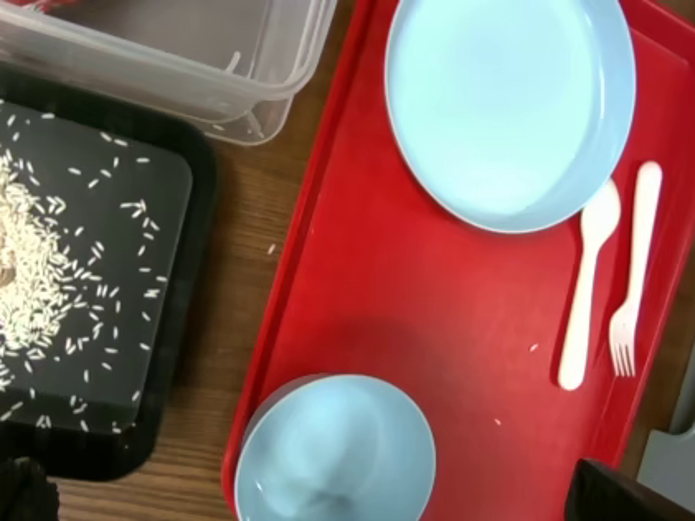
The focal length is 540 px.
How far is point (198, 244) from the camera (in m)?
0.30
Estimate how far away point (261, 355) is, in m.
0.32
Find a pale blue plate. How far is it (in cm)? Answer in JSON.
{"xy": [510, 75], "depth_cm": 34.8}
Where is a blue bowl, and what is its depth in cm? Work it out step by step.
Position in the image: (337, 454)
Opposite edges: (236, 476), (433, 476)
Size in the image = 433 - 236 = 197 px
Physical size ≈ 12.0 cm
Distance = focal length · physical size / size in the image = 540 · 12.0 / 197 = 32.9 cm
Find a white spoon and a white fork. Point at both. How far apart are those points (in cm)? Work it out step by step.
White spoon: pixel (601, 211), depth ≈ 37.7 cm
White fork: pixel (649, 175), depth ≈ 38.6 cm
Offset across the image ≈ 4.9 cm
Depth offset = 38.6 - 37.7 = 0.9 cm
Distance = √(offset across the image² + depth offset²) = √(4.9² + 0.9²) = 5.0 cm
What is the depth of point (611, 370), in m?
0.41
